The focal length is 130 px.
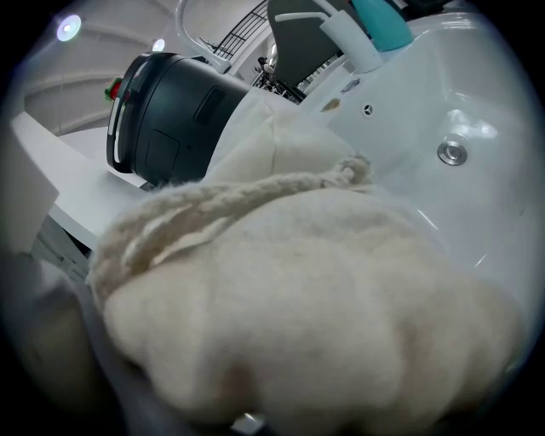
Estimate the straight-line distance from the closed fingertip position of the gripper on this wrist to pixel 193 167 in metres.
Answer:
0.469

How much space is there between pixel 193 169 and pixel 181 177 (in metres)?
0.066

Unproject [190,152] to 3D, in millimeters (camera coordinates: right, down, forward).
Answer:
(-279, -220, 373)

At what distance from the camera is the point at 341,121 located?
0.530ft

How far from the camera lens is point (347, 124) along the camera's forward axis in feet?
0.500

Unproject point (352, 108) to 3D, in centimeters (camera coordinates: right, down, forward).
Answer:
(13.0, -17.1, 14.7)

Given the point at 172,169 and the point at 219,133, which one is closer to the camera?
the point at 219,133

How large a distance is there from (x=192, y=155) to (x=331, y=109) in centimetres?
43.2

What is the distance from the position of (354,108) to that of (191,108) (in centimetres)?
44.1

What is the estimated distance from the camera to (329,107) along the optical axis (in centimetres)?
18.2

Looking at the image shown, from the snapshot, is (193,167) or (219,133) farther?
(193,167)

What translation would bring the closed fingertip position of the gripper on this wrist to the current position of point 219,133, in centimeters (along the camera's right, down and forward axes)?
(-16.1, -32.0, 25.0)

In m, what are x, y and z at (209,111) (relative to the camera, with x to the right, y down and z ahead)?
(-0.190, -0.323, 0.312)

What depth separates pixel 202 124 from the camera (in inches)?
12.93

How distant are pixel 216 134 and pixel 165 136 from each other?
0.611 feet

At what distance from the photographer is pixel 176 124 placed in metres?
0.308

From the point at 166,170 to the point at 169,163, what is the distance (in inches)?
1.54

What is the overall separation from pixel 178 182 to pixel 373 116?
60.6 cm

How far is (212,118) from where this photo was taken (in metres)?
0.326

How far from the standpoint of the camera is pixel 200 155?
1.272 feet

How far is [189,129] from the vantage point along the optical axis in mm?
329

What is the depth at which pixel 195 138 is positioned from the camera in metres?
0.349
